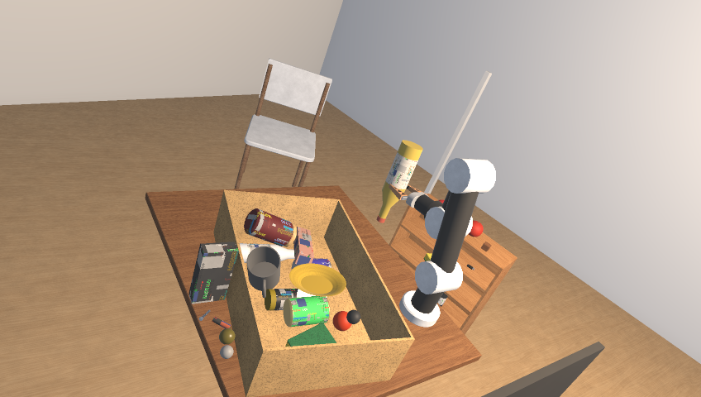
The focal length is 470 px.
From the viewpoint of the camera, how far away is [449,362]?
1.424 m

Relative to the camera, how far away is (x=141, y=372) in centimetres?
191.3

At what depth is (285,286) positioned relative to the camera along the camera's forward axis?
1.449 metres

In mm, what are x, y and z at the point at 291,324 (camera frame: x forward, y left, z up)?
(1224, 153, -325)

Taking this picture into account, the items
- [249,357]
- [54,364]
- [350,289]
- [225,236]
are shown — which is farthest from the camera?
[54,364]

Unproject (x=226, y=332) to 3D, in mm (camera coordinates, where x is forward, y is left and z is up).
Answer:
(1193, 313, -336)

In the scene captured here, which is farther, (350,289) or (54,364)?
(54,364)

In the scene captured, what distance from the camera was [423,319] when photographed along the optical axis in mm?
1494

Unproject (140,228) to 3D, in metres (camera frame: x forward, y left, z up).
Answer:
(2.579, 1.145, -0.164)

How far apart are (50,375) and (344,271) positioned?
3.964ft

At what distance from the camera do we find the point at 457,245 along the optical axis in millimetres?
1410

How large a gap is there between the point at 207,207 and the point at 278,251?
1.121 ft

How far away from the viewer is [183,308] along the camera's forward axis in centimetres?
223.9

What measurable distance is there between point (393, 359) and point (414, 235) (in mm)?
1158

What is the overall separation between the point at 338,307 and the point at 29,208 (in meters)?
1.904

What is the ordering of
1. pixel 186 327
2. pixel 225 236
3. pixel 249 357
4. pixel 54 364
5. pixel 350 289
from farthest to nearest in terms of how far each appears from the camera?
pixel 186 327, pixel 54 364, pixel 350 289, pixel 225 236, pixel 249 357

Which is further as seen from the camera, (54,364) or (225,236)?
(54,364)

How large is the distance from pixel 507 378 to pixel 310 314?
1.799m

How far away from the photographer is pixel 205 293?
4.182ft

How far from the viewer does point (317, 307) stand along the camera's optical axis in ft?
4.093

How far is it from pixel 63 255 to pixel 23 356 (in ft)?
1.872

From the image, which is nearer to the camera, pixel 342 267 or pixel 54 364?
pixel 342 267

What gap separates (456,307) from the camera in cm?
246.3
